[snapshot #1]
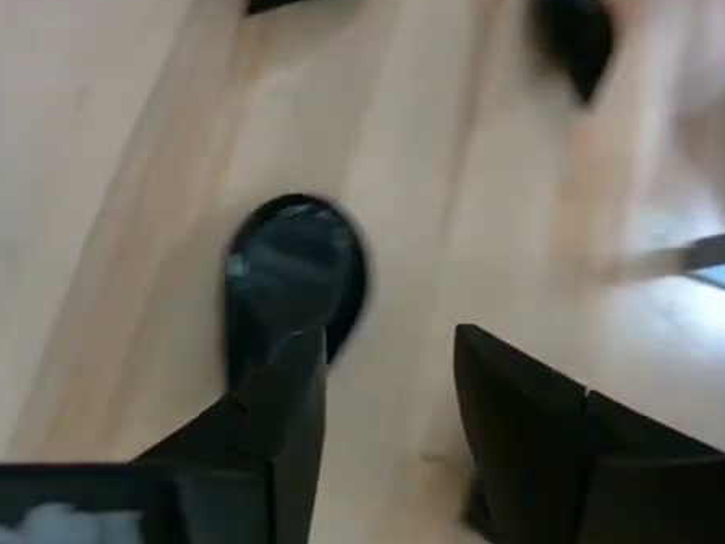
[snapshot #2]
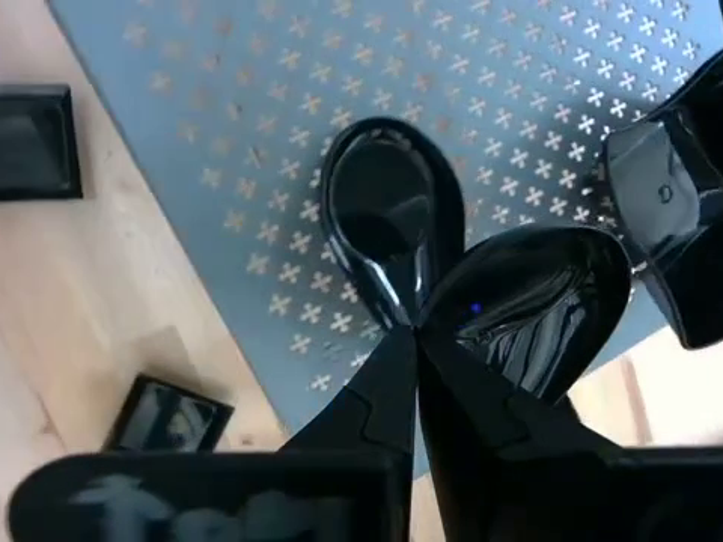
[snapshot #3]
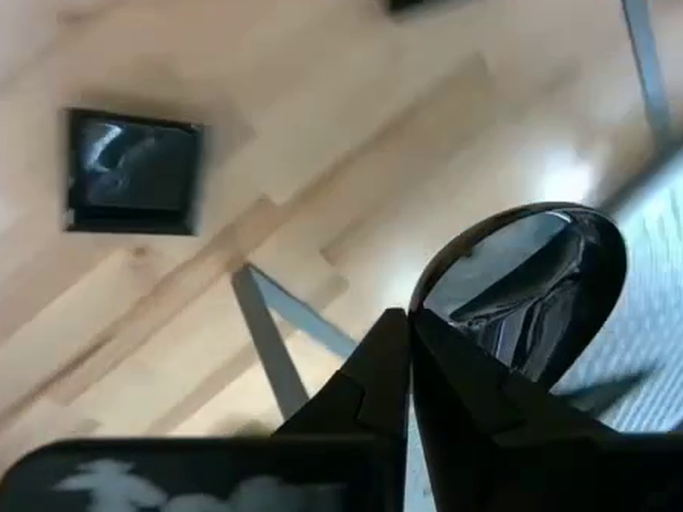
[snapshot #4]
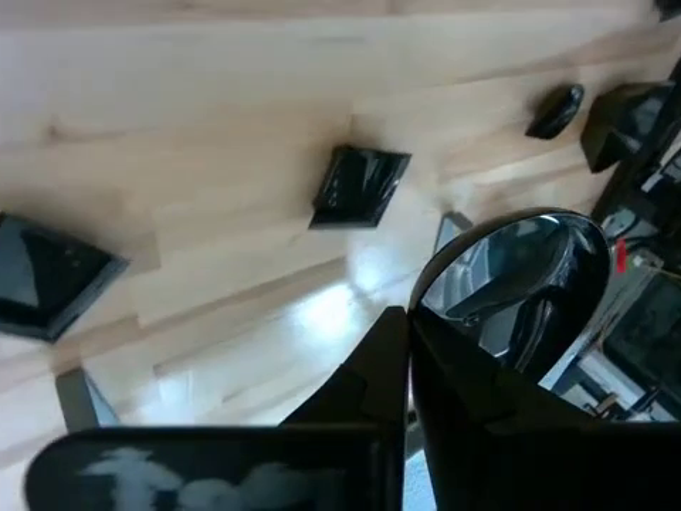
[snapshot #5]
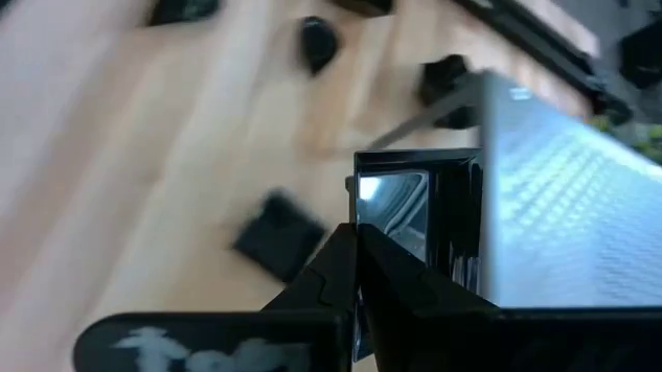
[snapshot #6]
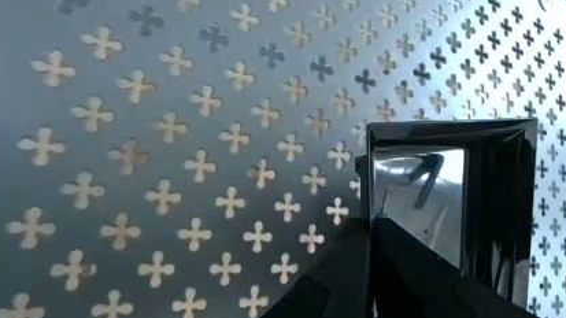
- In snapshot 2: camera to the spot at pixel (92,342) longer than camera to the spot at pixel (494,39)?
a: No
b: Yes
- b
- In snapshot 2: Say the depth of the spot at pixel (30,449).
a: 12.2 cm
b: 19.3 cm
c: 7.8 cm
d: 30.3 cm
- d
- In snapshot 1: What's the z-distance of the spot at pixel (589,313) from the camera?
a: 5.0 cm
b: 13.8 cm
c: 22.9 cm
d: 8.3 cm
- c
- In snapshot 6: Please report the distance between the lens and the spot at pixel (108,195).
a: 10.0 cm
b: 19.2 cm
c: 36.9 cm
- a
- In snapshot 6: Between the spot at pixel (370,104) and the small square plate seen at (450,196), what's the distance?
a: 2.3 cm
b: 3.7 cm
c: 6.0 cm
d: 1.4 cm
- b
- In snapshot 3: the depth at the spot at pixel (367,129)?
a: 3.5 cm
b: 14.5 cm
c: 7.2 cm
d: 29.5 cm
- d
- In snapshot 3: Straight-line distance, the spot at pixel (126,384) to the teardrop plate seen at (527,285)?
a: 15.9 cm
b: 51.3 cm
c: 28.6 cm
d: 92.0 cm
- c
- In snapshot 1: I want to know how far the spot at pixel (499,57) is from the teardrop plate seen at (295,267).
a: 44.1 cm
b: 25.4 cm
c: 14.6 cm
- c
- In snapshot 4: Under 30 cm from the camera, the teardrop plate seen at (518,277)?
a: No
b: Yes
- b
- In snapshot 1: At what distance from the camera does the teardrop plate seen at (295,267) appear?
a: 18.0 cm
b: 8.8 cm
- a
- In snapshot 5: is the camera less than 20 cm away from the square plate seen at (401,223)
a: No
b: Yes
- b
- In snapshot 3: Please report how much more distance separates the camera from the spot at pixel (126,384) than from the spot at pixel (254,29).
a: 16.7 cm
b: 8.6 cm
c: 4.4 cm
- b
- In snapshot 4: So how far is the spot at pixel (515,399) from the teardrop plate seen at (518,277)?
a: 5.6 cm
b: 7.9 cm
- b
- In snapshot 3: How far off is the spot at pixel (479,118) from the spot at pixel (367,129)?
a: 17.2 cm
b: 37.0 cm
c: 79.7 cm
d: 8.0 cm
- d
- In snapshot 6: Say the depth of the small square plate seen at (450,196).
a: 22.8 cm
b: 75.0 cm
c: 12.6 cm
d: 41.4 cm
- c
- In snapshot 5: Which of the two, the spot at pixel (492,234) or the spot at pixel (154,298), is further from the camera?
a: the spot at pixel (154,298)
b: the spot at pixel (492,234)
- a
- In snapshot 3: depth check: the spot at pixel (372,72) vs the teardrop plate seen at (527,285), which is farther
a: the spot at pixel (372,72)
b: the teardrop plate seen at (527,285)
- a
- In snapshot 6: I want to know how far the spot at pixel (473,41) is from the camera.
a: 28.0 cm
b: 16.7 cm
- b
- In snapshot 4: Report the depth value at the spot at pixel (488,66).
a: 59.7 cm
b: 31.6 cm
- b
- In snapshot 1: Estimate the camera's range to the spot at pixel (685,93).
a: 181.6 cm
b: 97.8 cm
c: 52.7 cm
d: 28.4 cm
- d
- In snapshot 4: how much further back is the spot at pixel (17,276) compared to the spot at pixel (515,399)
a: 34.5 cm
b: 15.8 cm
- b
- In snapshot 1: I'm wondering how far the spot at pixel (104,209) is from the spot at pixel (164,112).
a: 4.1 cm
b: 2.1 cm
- a
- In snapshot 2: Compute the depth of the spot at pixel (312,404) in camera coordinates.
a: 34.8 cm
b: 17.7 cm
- b
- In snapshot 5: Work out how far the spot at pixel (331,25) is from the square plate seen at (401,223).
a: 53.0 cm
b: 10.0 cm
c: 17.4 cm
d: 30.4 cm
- d
